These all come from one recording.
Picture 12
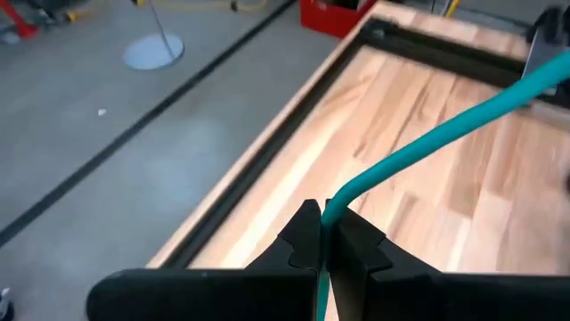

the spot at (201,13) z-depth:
222 centimeters
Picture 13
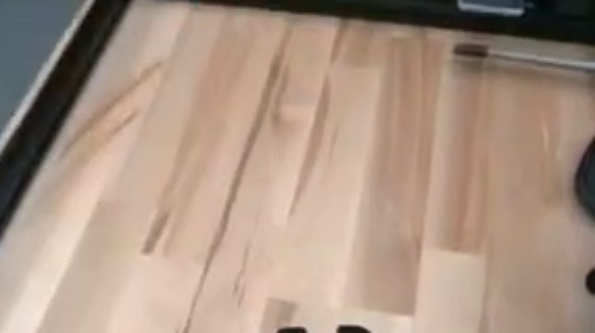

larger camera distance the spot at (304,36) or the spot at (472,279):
the spot at (304,36)
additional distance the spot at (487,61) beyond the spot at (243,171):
8 centimeters
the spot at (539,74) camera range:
54 centimeters
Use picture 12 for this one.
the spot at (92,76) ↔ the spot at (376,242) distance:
224 centimeters
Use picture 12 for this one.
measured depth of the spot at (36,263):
115 centimeters
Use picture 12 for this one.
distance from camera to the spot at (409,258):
6 centimeters
